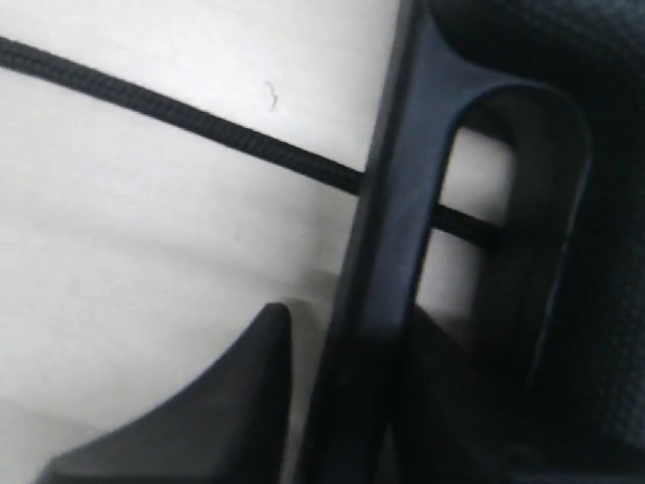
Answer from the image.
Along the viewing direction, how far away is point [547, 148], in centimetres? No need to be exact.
11 cm
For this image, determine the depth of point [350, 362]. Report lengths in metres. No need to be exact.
0.10 m
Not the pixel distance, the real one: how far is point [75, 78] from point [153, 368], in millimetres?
75 mm
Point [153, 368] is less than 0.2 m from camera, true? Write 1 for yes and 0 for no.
1
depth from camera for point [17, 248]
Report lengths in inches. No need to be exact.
5 in
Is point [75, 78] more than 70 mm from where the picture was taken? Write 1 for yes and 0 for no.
1
